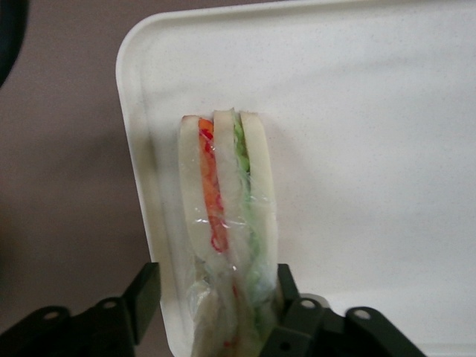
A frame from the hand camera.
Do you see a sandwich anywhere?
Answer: Yes
